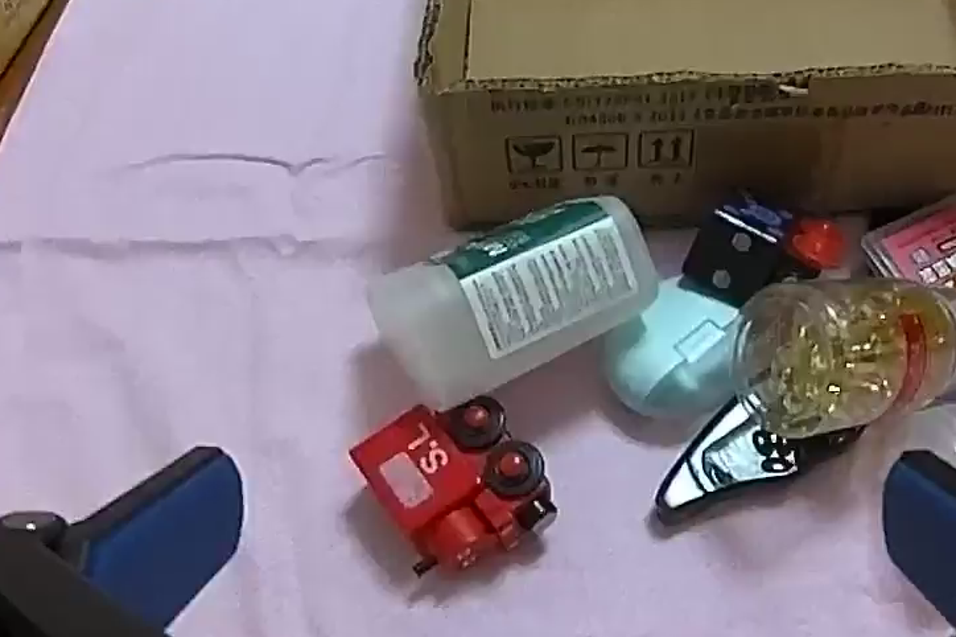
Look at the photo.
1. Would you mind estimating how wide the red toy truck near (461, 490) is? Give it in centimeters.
My estimate is 4.8 cm.
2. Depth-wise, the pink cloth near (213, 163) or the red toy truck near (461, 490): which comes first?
I'd say the red toy truck.
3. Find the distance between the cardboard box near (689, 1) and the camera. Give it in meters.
Roughly 0.464 m.
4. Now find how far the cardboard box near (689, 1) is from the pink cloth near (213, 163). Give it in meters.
Somewhere around 0.235 m.
